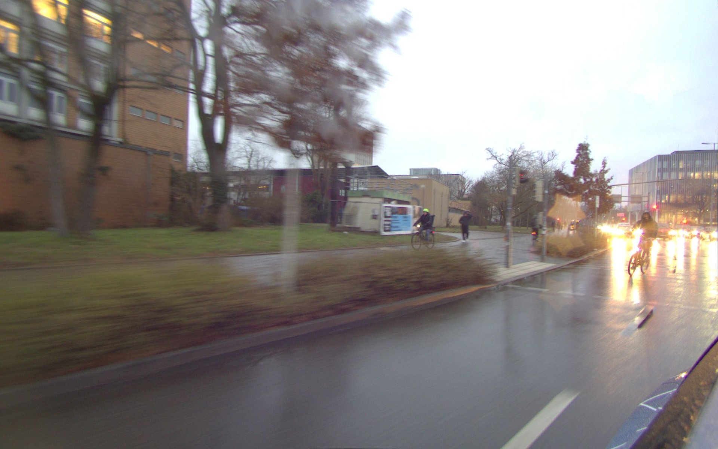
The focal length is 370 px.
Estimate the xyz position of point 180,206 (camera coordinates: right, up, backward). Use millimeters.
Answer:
(-10790, 804, -23046)

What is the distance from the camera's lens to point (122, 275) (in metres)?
4.15

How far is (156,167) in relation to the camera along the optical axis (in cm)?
2401

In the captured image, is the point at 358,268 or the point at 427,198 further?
the point at 427,198

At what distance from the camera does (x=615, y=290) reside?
27.3 ft

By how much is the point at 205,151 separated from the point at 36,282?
1437 centimetres

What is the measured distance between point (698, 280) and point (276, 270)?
1120cm

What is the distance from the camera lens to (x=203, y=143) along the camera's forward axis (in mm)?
17384

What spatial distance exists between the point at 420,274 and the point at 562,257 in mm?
12617

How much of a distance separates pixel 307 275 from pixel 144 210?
61.1 feet

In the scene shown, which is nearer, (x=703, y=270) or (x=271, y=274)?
(x=271, y=274)

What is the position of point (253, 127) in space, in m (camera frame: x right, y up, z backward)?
(-1.55, 1.38, -5.70)

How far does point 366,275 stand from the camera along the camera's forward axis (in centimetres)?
697

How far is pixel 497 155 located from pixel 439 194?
15.9 meters

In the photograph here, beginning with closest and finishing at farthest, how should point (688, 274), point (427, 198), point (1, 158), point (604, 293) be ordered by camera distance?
1. point (604, 293)
2. point (688, 274)
3. point (1, 158)
4. point (427, 198)

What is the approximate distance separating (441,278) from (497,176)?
3394cm

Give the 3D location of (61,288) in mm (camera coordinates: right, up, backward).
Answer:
(-3149, -702, -3993)

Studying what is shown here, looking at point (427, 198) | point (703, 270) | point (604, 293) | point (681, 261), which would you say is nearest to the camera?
point (604, 293)

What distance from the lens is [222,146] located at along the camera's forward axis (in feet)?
55.3

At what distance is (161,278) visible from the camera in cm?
440

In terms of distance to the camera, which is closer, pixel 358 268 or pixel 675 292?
pixel 358 268

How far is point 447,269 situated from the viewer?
822 centimetres

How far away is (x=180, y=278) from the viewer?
15.9 ft
